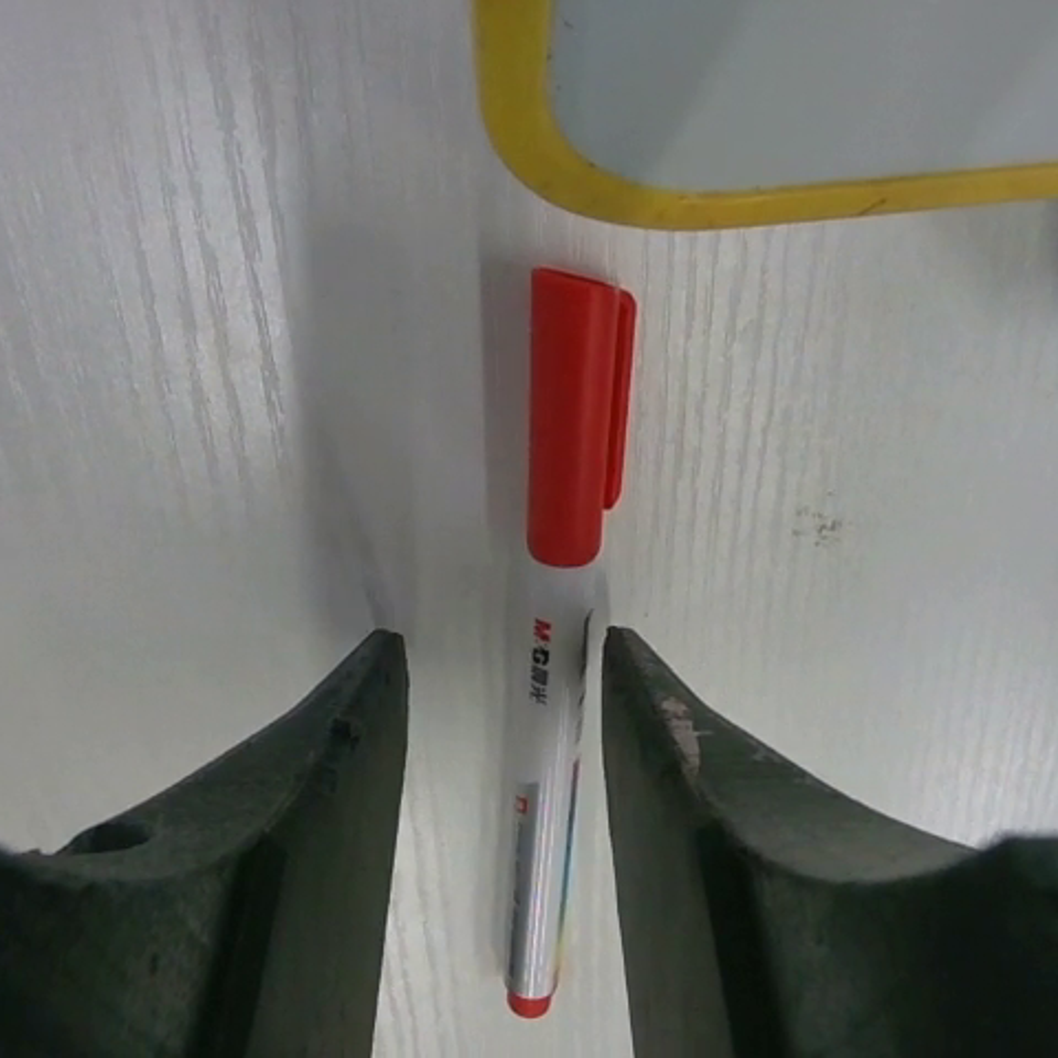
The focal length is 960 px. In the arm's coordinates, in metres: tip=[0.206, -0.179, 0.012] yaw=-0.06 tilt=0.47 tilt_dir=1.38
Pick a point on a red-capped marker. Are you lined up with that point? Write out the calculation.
Red-capped marker: pixel (560, 638)
Where the gripper would land: (499, 635)
Error right in the picture ≈ 0.010 m
Error up in the picture ≈ -0.001 m
Picture right, in the arm's axes = (cos(yaw), sin(yaw)) = (cos(-0.06), sin(-0.06)) = (0.998, -0.060)
Picture up, in the arm's axes = (-sin(yaw), cos(yaw)) = (0.060, 0.998)
Move = error right * picture right + error up * picture up = 0.010 * (0.998, -0.060) + (-0.001) * (0.060, 0.998) = (0.010, -0.002) m
Target = tip + move = (0.206, -0.179) + (0.010, -0.002) = (0.216, -0.181) m
Length of the move = sqrt(0.010^2 + (-0.002)^2) = 0.010 m
Lined up (within 0.02 m)? 0.010 < 0.02, so yes
